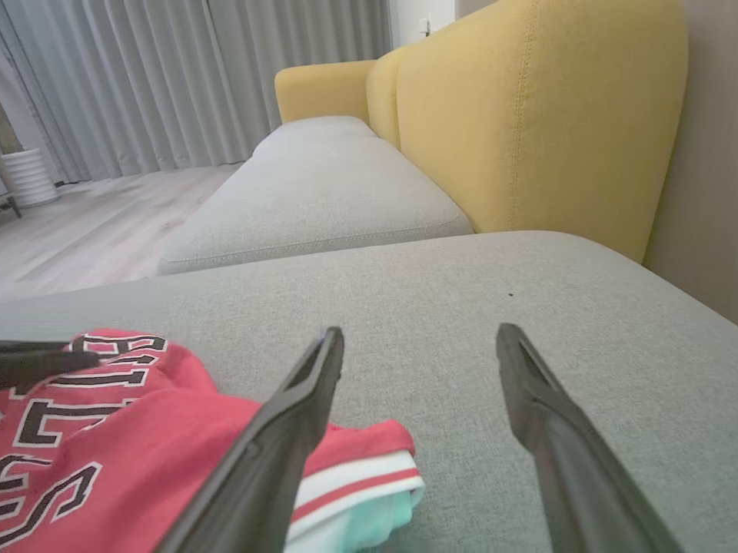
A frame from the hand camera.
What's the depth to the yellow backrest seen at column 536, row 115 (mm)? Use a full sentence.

The camera is separated from the yellow backrest seen at column 536, row 115 by 557mm.

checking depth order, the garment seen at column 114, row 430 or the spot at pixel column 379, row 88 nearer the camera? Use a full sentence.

Weighing the garment seen at column 114, row 430 against the spot at pixel column 379, row 88 for camera distance, the nearer is the garment seen at column 114, row 430.

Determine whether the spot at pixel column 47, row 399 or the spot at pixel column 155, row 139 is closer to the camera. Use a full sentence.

In the depth comparison of the spot at pixel column 47, row 399 and the spot at pixel column 155, row 139, the closer one is the spot at pixel column 47, row 399.

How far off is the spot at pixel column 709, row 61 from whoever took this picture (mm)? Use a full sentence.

The camera is separated from the spot at pixel column 709, row 61 by 524mm.

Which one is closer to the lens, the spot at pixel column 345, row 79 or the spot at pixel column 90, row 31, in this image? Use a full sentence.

Of the spot at pixel column 345, row 79 and the spot at pixel column 90, row 31, nearest the camera position is the spot at pixel column 345, row 79.

